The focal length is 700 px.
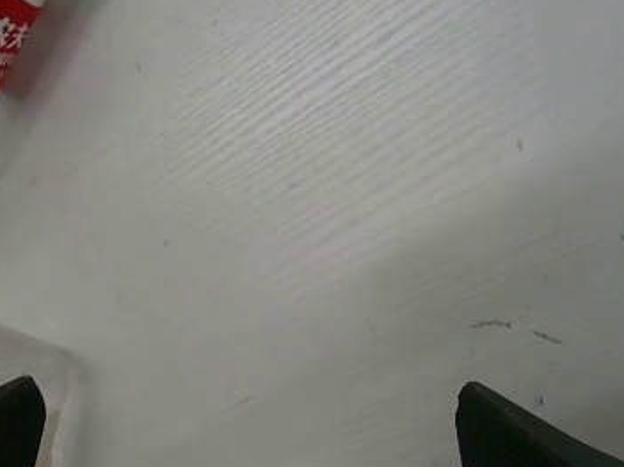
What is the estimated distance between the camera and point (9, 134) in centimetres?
33.9

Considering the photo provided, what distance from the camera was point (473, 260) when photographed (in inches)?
11.04

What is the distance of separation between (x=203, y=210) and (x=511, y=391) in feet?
0.499

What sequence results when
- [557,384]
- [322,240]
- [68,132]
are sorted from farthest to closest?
[68,132] > [322,240] > [557,384]

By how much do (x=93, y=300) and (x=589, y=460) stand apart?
274mm

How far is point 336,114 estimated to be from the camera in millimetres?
293

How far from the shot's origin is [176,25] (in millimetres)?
311

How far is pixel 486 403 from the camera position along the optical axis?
4.99 inches

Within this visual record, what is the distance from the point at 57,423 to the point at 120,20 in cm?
19.2

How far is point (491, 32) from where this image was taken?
0.275 metres

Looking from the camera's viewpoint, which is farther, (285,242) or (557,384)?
(285,242)

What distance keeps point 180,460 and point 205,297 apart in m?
0.082

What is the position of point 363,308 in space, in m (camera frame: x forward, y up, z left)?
(0.294, -0.032, -0.022)

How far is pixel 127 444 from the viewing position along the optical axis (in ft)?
1.085

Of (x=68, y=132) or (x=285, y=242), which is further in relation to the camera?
(x=68, y=132)

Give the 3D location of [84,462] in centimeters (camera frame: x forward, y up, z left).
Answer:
(33.8, -11.6, 11.6)

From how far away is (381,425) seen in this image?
0.965 feet

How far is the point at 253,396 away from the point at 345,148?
11.7 centimetres

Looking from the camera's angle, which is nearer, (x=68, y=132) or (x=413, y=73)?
(x=413, y=73)

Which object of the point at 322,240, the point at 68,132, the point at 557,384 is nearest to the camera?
the point at 557,384

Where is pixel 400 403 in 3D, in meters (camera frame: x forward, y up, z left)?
(0.292, -0.072, -0.038)

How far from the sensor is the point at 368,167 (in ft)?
0.953

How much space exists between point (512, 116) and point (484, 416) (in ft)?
0.564
